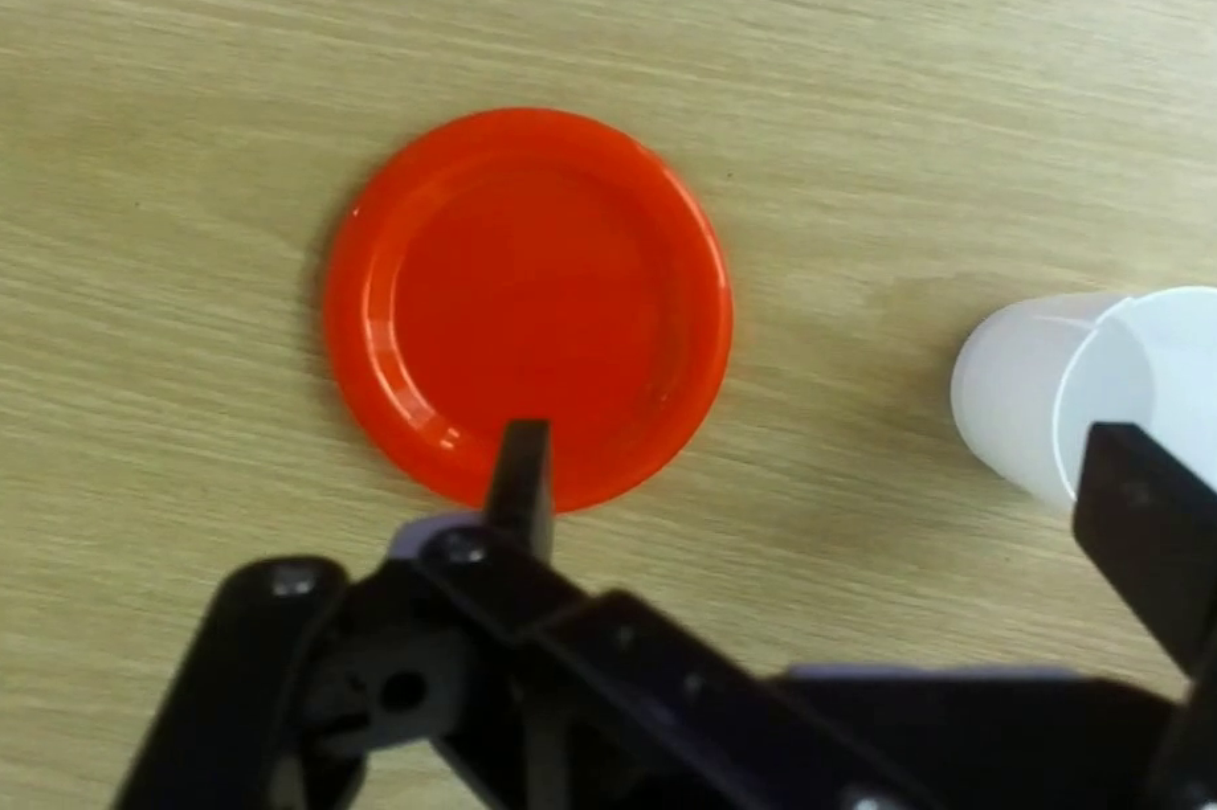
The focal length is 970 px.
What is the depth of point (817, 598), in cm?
34.8
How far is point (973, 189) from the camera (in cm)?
34.1
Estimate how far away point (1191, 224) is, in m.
0.345
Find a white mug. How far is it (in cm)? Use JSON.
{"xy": [1179, 361], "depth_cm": 29.4}
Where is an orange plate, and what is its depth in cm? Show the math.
Position in the image: (526, 298)
Endpoints: (325, 299), (731, 317)
Size in pixels = sqrt((731 - 325)**2 + (317 - 299)**2) = 406 px
Actual size ~ 13.6 cm
Depth = focal length * actual size / size in pixels = 970 * 13.6 / 406 = 32.5 cm
